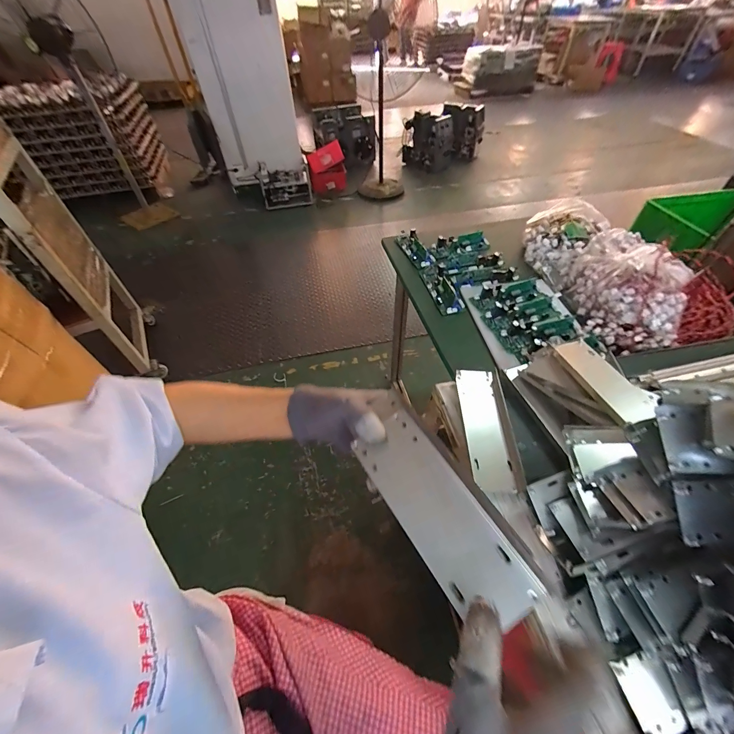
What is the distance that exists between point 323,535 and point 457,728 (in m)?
1.01

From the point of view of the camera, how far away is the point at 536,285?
808 mm

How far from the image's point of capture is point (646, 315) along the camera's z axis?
25.88 inches

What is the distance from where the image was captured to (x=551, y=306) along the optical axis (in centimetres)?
75.6

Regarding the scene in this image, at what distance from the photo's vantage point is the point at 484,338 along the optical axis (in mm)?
717

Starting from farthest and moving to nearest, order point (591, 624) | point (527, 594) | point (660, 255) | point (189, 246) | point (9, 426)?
point (189, 246), point (660, 255), point (591, 624), point (527, 594), point (9, 426)

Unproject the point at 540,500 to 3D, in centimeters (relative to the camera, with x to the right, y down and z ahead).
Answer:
(20.8, 16.0, 39.2)

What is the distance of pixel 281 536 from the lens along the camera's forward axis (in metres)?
1.11

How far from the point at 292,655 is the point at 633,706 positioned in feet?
1.17

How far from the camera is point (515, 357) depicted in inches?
26.27

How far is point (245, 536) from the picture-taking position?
43.89 inches

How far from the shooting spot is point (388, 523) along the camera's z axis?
1135mm

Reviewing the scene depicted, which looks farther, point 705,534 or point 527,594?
point 705,534

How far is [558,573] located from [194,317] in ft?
6.67

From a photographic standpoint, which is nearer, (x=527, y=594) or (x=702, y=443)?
(x=527, y=594)

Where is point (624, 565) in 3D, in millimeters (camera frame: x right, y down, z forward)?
(273, 211, 347)

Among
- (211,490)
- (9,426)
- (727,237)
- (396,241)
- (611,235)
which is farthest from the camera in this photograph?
(727,237)

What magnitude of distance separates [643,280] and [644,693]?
67.3cm

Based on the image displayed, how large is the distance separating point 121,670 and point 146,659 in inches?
0.67

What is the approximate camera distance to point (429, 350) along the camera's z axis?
164.3cm

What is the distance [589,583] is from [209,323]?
202.0cm

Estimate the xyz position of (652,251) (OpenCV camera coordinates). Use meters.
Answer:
(0.616, -0.250, 0.706)

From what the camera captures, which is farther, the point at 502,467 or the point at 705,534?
the point at 502,467
